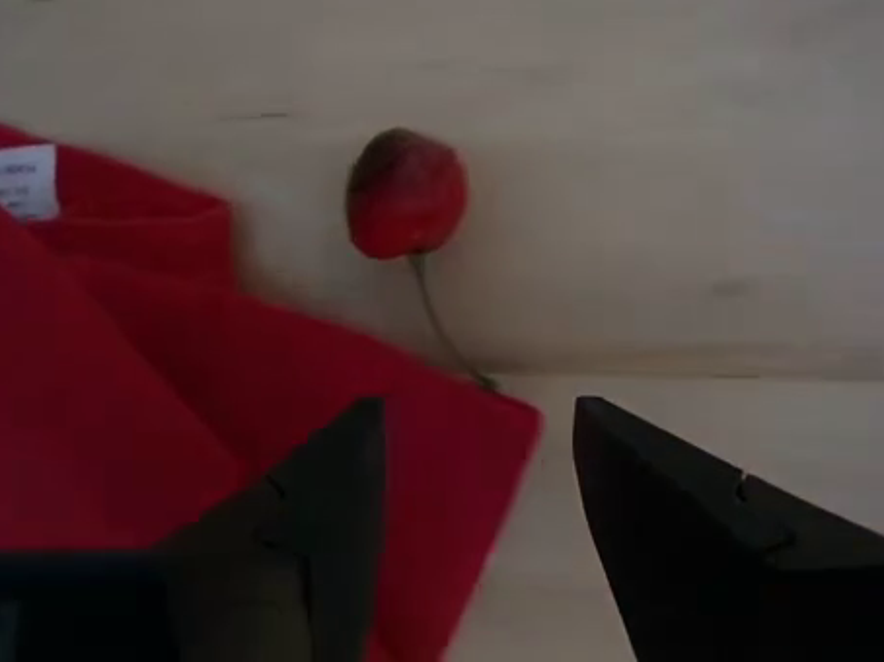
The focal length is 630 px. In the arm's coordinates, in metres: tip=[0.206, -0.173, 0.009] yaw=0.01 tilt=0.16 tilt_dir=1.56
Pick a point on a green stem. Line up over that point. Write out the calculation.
Green stem: pixel (476, 372)
Going straight down, the gripper lands at: (468, 385)
Gap right in the image ≈ 0.002 m
Gap up in the image ≈ 0.002 m
Image right, in the arm's axes = (cos(yaw), sin(yaw)) = (cos(0.01), sin(0.01)) = (1.000, 0.010)
Image up, in the arm's axes = (-sin(yaw), cos(yaw)) = (-0.010, 1.000)
Move = gap right * image right + gap up * image up = 0.002 * (1.000, 0.010) + 0.002 * (-0.010, 1.000) = (0.002, 0.002) m
Goal = tip + move = (0.206, -0.173) + (0.002, 0.002) = (0.208, -0.171) m
Length of the move = sqrt(0.002^2 + 0.002^2) = 0.003 m
Lined up before the move (within 0.02 m)? 0.003 < 0.02, so yes
